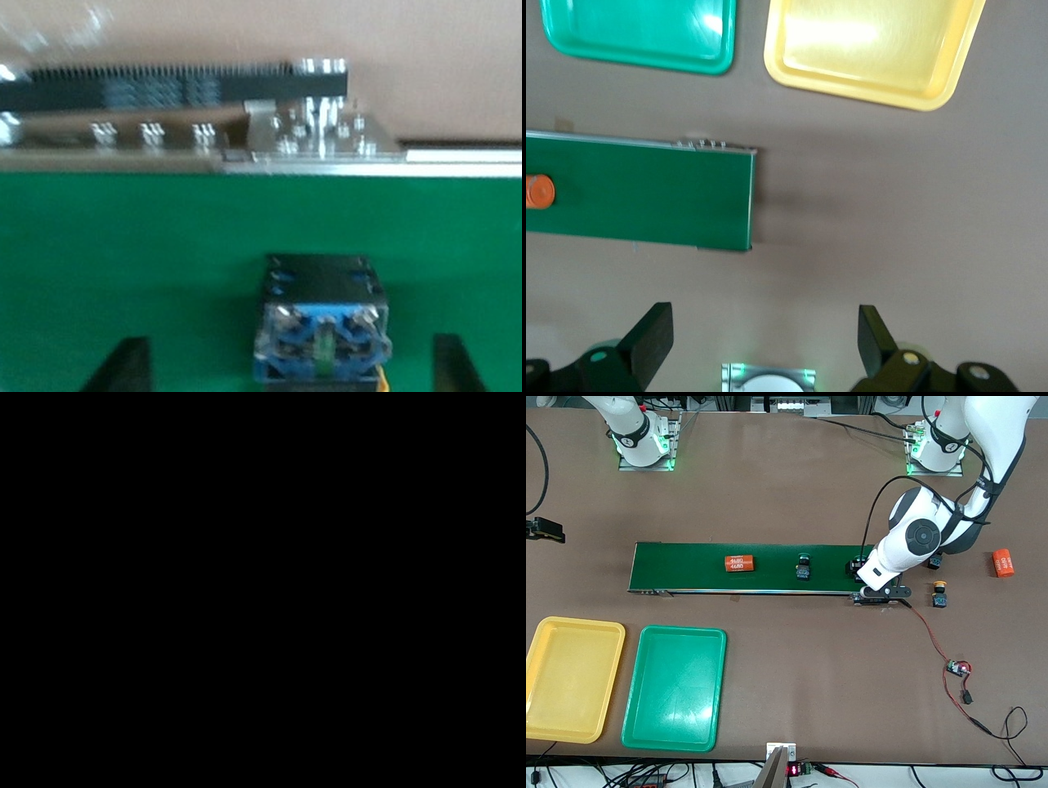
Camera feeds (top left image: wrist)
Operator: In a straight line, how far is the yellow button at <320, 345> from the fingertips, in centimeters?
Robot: 1.1 centimeters away.
